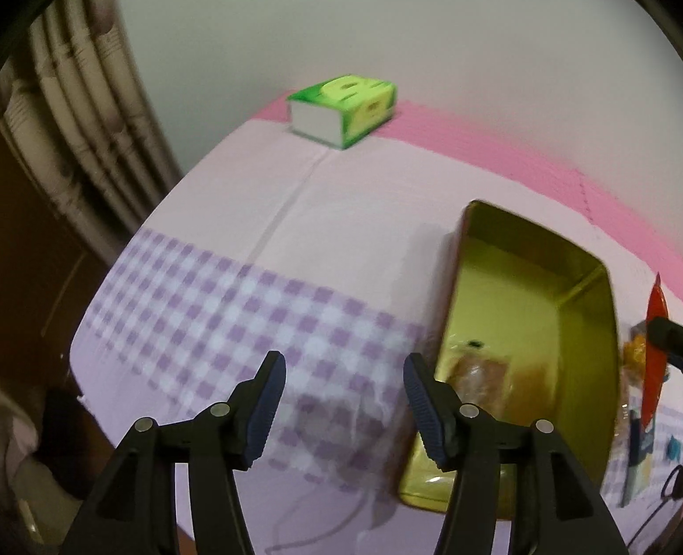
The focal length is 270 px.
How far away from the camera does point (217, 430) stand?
6.3 centimetres

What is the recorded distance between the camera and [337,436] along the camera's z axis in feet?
0.521

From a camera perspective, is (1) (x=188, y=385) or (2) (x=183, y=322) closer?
(1) (x=188, y=385)

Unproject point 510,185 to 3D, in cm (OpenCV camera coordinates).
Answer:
(21.8, -12.1, 29.0)

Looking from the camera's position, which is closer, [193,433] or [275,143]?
[193,433]

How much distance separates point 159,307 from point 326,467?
19.6 centimetres

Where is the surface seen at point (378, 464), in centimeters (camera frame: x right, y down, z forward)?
(2.5, 12.4, 14.9)

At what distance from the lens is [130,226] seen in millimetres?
669

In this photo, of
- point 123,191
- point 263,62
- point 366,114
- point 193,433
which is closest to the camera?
point 193,433

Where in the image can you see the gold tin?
(576, 341)

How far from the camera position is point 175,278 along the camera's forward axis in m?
0.224

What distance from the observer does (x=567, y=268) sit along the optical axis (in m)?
0.210

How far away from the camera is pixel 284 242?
0.240 metres

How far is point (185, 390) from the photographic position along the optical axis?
17.3cm

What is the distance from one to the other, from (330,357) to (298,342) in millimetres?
26

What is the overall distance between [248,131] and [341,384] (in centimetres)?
37.2

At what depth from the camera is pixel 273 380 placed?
9.6cm

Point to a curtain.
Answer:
(77, 98)

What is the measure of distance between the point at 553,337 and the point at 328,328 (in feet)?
0.676

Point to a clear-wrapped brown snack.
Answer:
(479, 380)

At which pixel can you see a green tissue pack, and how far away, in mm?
[344,109], 270 mm
